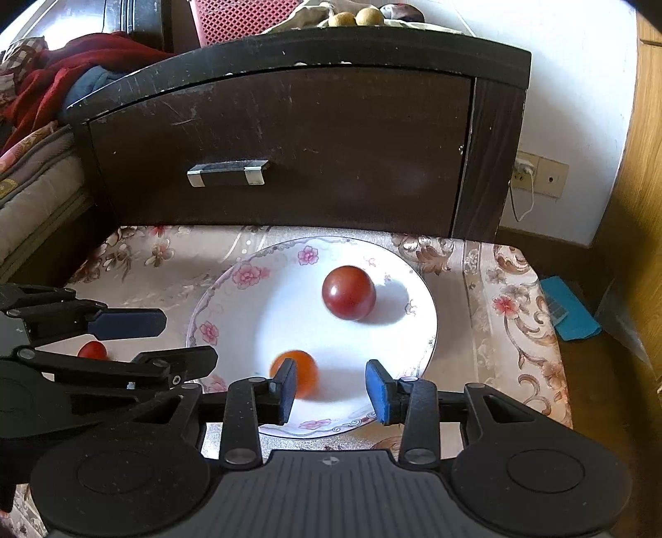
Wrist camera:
- camera distance difference the spot at <477, 119> vs the spot at <485, 407> (mm): 133
- more distant: the spot at <584, 299> or the spot at <497, 174>: spot at <584, 299>
- depth reading for the spot at <339, 271> (mm): 230
- lens-to-spot at <530, 221> distance (mm): 631
- the spot at <137, 147> distance from lens (mm): 289
- 3D distance between the spot at <530, 221> and the spot at <485, 407> (mm): 744
